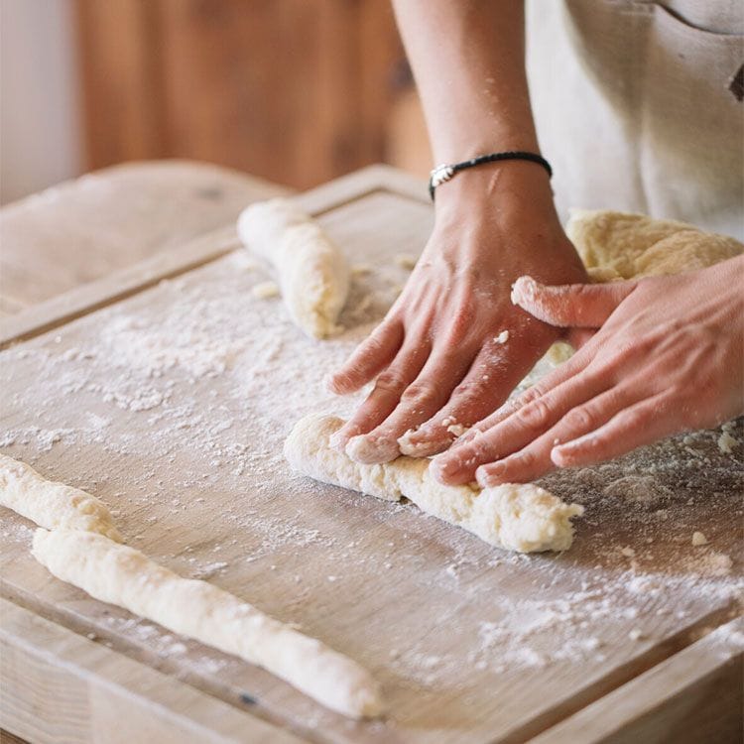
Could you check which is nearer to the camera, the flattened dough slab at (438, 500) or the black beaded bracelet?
The flattened dough slab.

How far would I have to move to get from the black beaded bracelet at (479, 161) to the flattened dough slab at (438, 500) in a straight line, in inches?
9 in.

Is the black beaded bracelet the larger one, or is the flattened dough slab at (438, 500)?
The flattened dough slab.

